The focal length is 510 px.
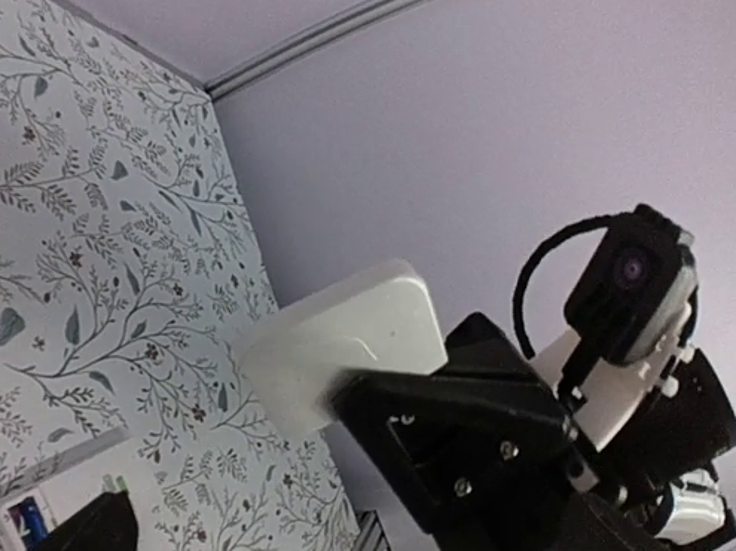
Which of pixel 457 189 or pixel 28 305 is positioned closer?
pixel 28 305

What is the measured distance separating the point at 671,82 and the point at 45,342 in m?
0.83

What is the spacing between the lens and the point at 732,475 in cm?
60.9

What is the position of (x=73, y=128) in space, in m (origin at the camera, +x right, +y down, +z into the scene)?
(-0.269, -0.135, 0.399)

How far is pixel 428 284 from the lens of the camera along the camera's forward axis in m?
0.72

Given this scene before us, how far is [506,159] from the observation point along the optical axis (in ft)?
2.29

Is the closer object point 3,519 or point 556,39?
point 3,519

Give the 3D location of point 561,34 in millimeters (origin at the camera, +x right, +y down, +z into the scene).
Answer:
(297, -363, 675)

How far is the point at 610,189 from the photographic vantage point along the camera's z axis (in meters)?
0.66

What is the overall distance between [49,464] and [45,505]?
0.04 meters

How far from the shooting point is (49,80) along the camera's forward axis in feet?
1.25

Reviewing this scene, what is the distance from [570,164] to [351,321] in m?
0.64

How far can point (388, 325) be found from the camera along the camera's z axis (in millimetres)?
132

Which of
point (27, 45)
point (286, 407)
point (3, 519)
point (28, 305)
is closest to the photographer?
point (286, 407)

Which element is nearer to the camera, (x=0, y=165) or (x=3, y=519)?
(x=3, y=519)

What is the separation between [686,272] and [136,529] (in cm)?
17.6

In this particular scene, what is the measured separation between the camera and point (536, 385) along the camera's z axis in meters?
0.17

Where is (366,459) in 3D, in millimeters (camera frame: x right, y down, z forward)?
(-1, 275, 725)

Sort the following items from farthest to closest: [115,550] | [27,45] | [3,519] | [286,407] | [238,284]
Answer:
[238,284]
[27,45]
[3,519]
[286,407]
[115,550]

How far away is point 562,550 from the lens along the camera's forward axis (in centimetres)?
9.5

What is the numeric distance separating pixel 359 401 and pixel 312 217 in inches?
25.30

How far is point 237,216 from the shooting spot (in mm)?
687

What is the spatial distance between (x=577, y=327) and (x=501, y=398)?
5.0 centimetres
